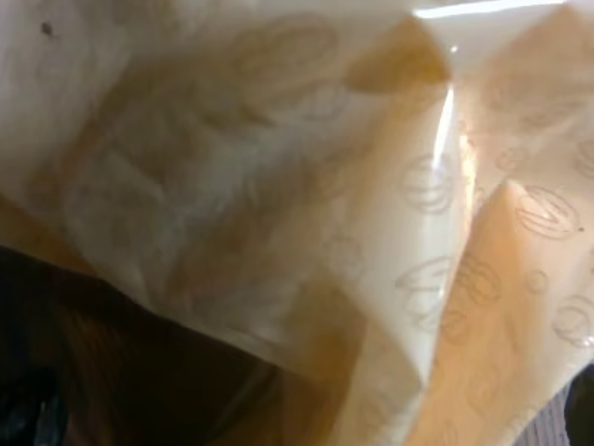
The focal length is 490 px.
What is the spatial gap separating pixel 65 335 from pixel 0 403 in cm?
1.8

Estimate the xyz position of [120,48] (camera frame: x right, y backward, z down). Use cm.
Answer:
(-2.7, -7.6, -2.7)

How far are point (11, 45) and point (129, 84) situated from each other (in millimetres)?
19

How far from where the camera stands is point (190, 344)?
0.327ft

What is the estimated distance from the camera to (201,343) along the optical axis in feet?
0.328

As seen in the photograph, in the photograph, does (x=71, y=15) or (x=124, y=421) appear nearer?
(x=71, y=15)

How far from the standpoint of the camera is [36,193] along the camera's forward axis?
0.273ft

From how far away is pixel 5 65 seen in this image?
0.077m

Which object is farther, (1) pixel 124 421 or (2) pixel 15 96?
(1) pixel 124 421

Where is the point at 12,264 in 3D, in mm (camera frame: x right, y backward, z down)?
(-52, -91, 7)

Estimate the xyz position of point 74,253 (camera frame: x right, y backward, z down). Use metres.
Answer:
(-0.039, -0.086, 0.005)

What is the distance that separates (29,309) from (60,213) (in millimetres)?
23

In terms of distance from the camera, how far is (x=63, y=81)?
0.078 m

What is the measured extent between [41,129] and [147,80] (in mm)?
20

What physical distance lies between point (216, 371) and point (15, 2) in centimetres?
7.5

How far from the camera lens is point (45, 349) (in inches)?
3.83

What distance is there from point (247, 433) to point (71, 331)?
0.135ft

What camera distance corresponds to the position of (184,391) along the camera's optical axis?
10.3cm

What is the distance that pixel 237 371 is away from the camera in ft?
0.337

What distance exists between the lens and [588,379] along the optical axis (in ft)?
0.280

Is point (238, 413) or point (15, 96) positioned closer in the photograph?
point (15, 96)
